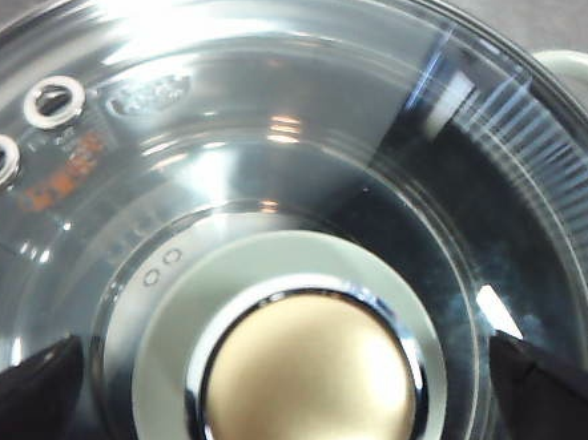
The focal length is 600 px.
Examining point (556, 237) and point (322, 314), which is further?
point (556, 237)

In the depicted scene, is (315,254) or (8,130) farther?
(8,130)

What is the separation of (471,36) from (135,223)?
0.368ft

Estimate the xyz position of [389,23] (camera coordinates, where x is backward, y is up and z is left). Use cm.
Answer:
(-17.8, 5.7, -2.8)

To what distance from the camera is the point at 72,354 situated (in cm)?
12.0

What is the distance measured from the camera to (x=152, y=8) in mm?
170

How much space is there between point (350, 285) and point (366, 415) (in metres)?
0.02

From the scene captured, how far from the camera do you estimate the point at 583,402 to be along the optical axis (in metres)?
0.10

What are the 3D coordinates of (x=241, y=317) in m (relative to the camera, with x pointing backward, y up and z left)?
(-0.113, -0.018, 0.010)

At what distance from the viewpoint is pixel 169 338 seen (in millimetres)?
125

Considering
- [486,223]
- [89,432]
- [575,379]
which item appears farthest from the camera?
[486,223]

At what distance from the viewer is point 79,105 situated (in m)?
0.17

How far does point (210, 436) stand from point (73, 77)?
0.11 metres

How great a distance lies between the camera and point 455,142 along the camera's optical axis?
0.608ft

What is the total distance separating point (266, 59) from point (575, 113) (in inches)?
3.50

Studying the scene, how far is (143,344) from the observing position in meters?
0.13

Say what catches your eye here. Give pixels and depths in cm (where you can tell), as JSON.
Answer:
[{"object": "lid", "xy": [292, 150]}, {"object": "knob", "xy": [305, 395], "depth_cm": 11.1}]

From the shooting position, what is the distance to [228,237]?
0.17 m
